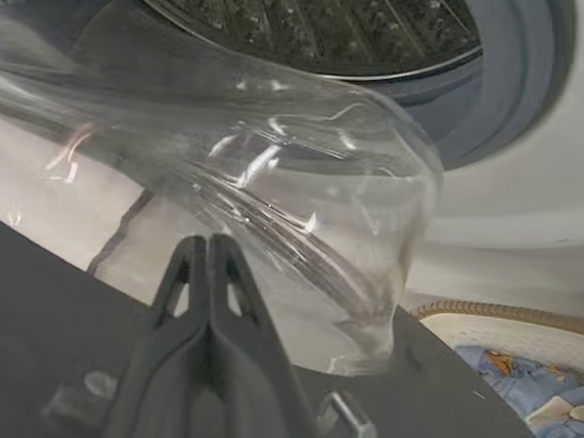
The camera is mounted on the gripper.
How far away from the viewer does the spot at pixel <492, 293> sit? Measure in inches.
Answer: 18.6 inches
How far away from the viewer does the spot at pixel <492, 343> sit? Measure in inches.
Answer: 19.5 inches
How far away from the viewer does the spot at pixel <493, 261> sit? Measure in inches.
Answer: 16.2 inches
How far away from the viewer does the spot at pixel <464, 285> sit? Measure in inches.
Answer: 19.0 inches
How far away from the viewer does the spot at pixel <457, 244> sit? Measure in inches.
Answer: 15.9 inches
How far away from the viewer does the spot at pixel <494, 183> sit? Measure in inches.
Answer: 11.9 inches
